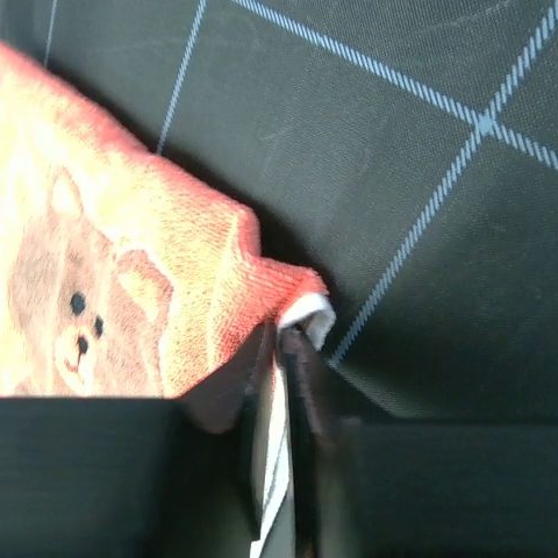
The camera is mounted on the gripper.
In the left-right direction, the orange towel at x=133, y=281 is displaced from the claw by 6.1 cm left.
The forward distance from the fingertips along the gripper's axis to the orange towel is 3.8 cm.
